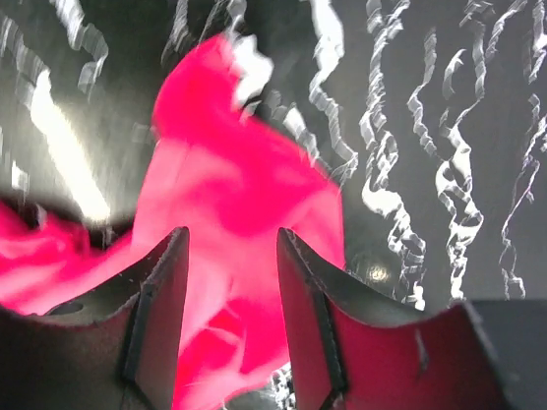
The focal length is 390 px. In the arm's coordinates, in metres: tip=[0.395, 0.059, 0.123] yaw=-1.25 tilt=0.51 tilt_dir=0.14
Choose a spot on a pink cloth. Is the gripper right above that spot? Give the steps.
Pink cloth: at (226, 178)
Going straight down, the gripper lands at: (219, 166)
Error right in the picture ≈ 0.004 m
Error up in the picture ≈ -0.008 m
Picture right, in the arm's axes = (cos(yaw), sin(yaw)) = (cos(-1.25), sin(-1.25)) = (0.315, -0.949)
Picture up, in the arm's axes = (-sin(yaw), cos(yaw)) = (0.949, 0.315)
Move = error right · picture right + error up · picture up = 0.004 · (0.315, -0.949) + (-0.008) · (0.949, 0.315) = (-0.006, -0.006) m
Goal = tip + move = (0.395, 0.059) + (-0.006, -0.006) = (0.389, 0.053) m
Length of the move = √((-0.006)² + (-0.006)²) = 0.008 m
Lined up (within 0.02 m)? 0.008 < 0.02, so yes
